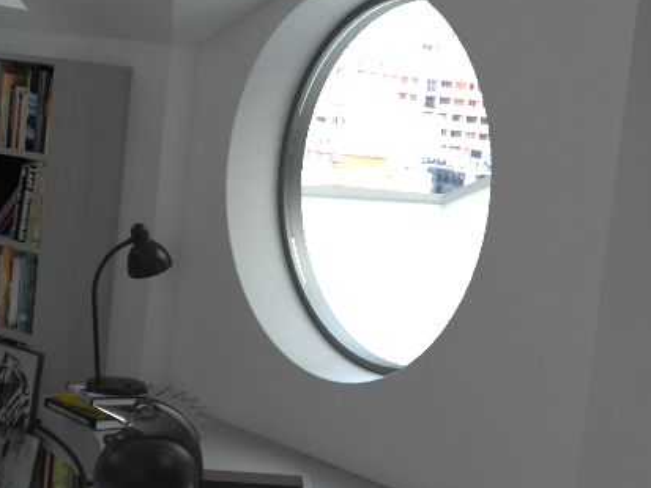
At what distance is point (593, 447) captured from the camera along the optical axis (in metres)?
4.27

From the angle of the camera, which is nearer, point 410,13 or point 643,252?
point 643,252

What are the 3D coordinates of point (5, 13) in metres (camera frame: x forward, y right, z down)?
(6.34, -1.39, -1.01)

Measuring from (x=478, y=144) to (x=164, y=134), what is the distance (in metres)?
28.6

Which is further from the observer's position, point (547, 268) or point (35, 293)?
point (35, 293)

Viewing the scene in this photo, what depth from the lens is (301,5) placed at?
17.5 ft

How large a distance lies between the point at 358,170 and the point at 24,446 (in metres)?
28.4

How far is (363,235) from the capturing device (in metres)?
24.2

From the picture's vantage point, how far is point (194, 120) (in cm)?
585

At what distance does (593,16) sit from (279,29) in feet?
5.18

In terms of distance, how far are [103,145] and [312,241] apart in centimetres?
1810

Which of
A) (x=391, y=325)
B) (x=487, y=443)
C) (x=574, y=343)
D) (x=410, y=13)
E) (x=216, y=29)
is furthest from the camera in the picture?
(x=410, y=13)

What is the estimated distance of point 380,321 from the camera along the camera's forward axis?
79.1 ft

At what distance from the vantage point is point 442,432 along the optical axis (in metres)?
4.69

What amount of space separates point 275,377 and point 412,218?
19.1 meters

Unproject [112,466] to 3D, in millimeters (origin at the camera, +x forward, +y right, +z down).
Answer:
(4279, -638, 674)

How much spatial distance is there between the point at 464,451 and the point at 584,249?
0.84 meters

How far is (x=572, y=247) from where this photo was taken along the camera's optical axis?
426 centimetres

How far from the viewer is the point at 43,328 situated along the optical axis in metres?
5.87

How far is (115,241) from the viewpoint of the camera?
6.04 m

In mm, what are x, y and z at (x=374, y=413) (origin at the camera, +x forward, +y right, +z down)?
(4956, 175, 602)

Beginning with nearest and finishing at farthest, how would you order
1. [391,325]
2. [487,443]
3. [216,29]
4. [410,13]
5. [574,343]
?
1. [574,343]
2. [487,443]
3. [216,29]
4. [391,325]
5. [410,13]

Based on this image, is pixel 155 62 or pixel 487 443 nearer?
pixel 487 443
